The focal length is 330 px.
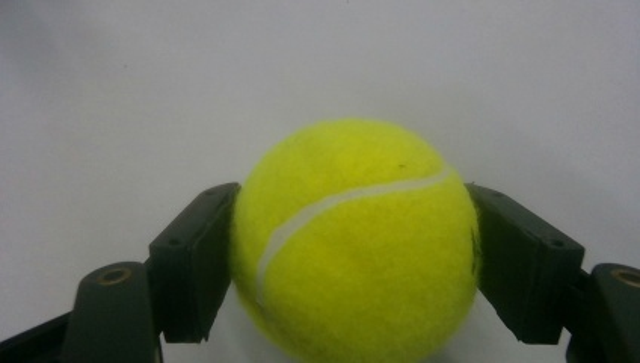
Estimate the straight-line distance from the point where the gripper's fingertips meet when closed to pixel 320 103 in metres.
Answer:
0.073

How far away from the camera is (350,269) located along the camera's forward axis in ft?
0.224

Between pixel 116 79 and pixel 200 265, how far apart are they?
160 millimetres

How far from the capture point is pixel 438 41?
7.31 inches

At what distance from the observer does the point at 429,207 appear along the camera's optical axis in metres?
0.073

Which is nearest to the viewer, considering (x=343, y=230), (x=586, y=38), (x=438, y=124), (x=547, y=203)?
(x=343, y=230)

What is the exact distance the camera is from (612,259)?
128 millimetres

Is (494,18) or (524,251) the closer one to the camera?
(524,251)

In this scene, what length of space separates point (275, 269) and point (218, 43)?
16.3 centimetres

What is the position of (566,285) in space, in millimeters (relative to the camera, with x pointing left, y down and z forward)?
(-50, 21, 66)

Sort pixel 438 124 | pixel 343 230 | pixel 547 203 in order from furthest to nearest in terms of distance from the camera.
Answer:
pixel 438 124 → pixel 547 203 → pixel 343 230

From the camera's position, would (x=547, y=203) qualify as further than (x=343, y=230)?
Yes

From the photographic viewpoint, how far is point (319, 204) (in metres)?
0.072

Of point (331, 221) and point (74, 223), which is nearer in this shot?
point (331, 221)

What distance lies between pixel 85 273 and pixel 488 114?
0.194 meters

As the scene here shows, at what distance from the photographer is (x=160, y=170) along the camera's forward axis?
0.500ft

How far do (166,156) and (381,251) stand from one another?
0.125 meters

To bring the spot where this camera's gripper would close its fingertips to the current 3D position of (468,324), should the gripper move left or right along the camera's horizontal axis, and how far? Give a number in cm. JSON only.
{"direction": "right", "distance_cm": 4.6}

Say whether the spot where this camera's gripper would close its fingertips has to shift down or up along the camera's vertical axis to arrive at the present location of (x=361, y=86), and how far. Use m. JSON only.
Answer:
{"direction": "up", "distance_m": 0.056}

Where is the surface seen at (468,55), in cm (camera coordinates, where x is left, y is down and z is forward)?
(-8.3, -7.0, 18.1)

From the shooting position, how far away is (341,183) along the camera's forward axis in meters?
0.073

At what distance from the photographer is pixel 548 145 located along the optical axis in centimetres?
15.2

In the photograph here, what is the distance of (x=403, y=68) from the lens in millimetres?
177

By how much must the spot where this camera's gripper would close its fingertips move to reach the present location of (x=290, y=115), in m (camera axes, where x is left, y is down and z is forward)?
(0.023, -0.039, 0.052)

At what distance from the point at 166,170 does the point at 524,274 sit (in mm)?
144

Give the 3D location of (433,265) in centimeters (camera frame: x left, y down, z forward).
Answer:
(-2.5, 1.8, 7.2)

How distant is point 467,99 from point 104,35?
21.1 centimetres
